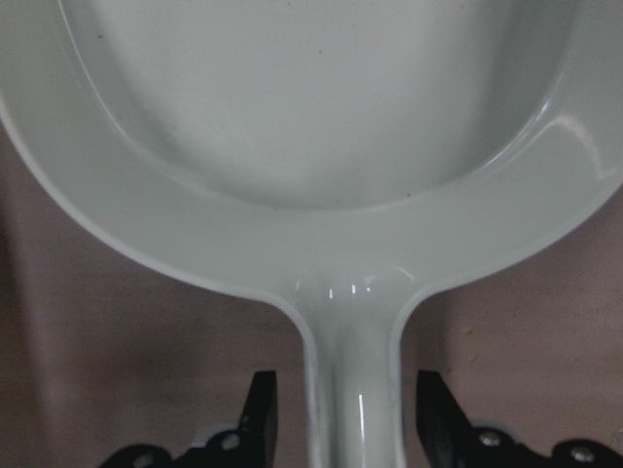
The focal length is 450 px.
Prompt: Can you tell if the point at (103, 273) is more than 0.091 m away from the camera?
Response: yes

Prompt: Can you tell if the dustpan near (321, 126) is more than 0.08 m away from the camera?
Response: yes

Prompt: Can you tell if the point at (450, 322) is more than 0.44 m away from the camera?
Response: no

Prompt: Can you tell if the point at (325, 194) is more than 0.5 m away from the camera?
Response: no

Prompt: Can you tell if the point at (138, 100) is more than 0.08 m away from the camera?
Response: yes

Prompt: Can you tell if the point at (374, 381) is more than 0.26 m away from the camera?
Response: no

